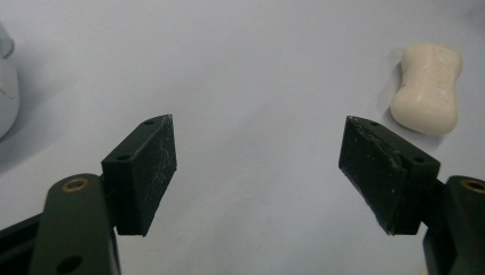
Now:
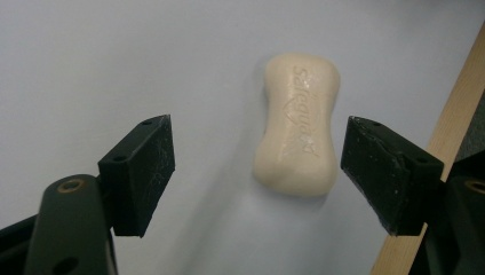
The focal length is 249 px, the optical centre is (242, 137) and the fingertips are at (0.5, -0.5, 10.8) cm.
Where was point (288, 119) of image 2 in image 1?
[426, 77]
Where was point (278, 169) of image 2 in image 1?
[414, 107]
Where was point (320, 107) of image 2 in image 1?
[451, 75]
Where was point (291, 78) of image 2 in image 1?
[430, 55]
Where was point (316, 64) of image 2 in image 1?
[449, 50]
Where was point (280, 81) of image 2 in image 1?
[421, 56]
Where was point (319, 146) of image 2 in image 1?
[449, 96]
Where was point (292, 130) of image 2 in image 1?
[429, 83]
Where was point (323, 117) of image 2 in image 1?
[452, 81]
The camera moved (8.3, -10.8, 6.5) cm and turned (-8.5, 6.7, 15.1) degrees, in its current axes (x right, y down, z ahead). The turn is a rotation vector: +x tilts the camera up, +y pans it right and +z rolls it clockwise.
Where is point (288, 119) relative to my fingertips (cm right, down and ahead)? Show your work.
In image 1: (426, 77)
Lens distortion: small
Corrected for the turn = (426, 77) rotated by (8.5, -6.7, -15.1) degrees = (368, 0)
Disparity in y = 0 - 119 = -119 px
Pixels from centre = 0 - 137 = -137 px
Depth = (focal length * move down - pixels from centre * move ahead) / disparity = (249 * (-10.8) - (-137) * 6.5) / (-119) = (-2689.2 - (-890.5)) / (-119) = -1798.7 / (-119) = 15.1 cm
Right of the camera = (x - centre x) * depth / focal length = (288 - 242) * 15.1 / 249 = 2.8 cm
Down from the camera = (y - centre y) * depth / focal length = (119 - 137) * 15.1 / 249 = -1.1 cm
Offset = (right, down, depth) - fingertips = (2.8, -1.1, 15.1) - (0.5, -0.5, 10.8) = (2.3, -0.6, 4.3) cm
Between the fingers? no
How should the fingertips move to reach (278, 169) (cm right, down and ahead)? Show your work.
In image 1: (414, 107)
Lens distortion: small
Corrected for the turn = (414, 107) rotated by (8.5, -6.7, -15.1) degrees = (362, 33)
Disparity in y = 33 - 169 = -136 px
Pixels from centre = 33 - 137 = -104 px
Depth = (focal length * move down - pixels from centre * move ahead) / disparity = (249 * (-10.8) - (-104) * 6.5) / (-136) = (-2689.2 - (-676)) / (-136) = -2013.2 / (-136) = 14.8 cm
Right of the camera = (x - centre x) * depth / focal length = (278 - 242) * 14.8 / 249 = 2.1 cm
Down from the camera = (y - centre y) * depth / focal length = (169 - 137) * 14.8 / 249 = 1.9 cm
Offset = (right, down, depth) - fingertips = (2.1, 1.9, 14.8) - (0.5, -0.5, 10.8) = (1.6, 2.4, 4.0) cm
Between the fingers? no
